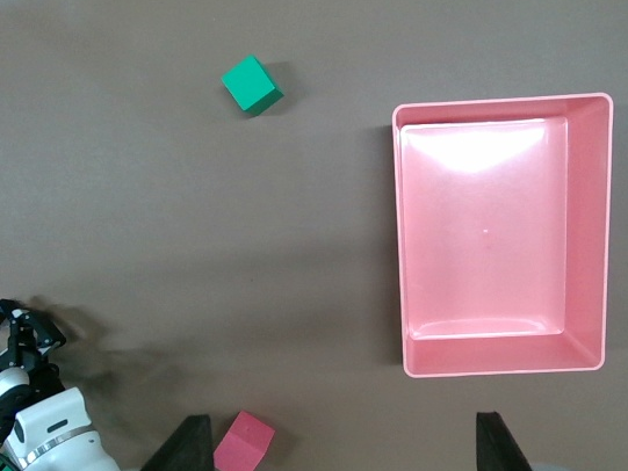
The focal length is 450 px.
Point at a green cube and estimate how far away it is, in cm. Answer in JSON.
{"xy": [248, 80], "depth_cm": 53.8}
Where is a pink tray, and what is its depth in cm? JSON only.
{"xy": [504, 179], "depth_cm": 59.4}
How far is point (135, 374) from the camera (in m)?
0.668
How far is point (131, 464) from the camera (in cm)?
69.6
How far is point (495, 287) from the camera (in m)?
0.623
